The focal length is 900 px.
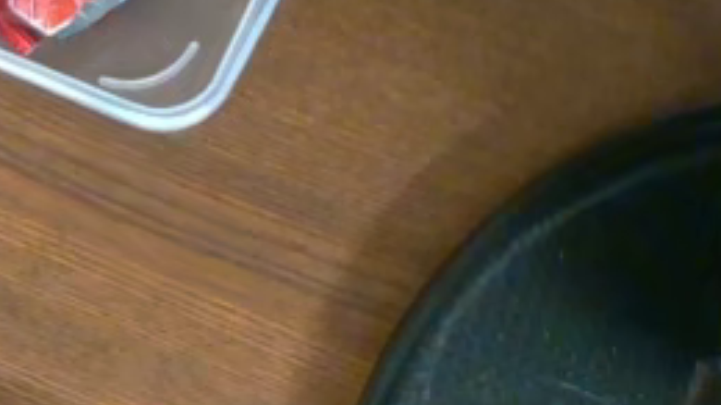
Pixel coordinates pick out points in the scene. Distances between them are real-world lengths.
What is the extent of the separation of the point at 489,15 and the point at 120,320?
17.7 centimetres

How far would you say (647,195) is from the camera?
1.125 feet

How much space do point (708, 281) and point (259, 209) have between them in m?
0.16

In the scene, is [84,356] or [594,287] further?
[594,287]

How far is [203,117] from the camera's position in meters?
0.32

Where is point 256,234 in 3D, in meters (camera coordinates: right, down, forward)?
(-0.038, 0.011, 0.324)

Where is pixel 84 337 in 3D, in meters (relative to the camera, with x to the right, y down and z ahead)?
(-0.096, 0.047, 0.312)

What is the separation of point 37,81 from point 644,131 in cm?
22.2

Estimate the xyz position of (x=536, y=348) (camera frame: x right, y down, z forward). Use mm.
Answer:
(60, 50, 332)

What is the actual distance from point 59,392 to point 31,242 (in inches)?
2.05

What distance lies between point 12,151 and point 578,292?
20.8cm

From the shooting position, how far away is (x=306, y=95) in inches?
13.01

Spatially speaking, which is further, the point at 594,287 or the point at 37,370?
the point at 594,287

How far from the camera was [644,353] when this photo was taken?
0.34 m

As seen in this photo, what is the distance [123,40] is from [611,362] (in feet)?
0.68

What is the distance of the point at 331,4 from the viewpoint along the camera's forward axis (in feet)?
1.10

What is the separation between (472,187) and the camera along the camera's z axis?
339mm

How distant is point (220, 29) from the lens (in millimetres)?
325

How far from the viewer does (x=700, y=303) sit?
1.131 ft

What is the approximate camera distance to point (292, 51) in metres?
0.33
